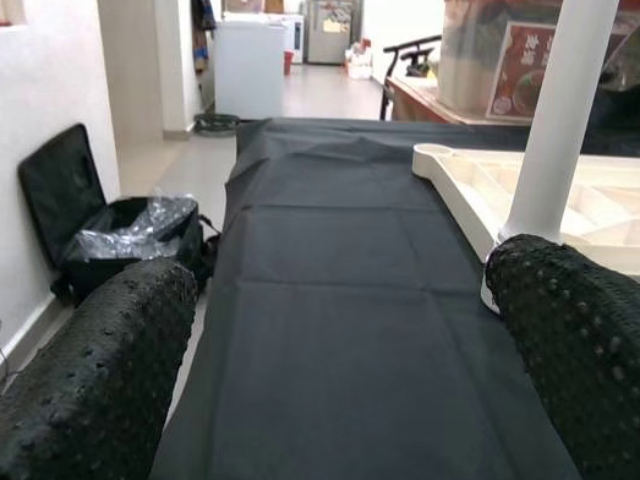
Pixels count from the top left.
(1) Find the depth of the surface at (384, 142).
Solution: 79.6 centimeters
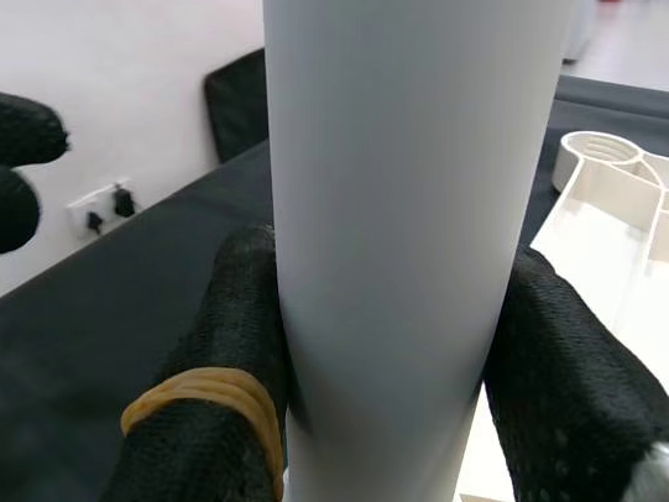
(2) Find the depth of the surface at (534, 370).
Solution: 6.6 centimeters
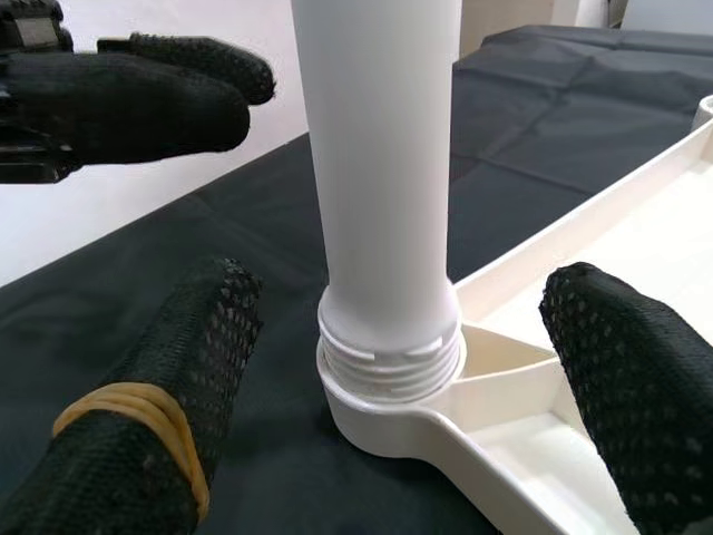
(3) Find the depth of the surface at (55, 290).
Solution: 27.2 centimeters
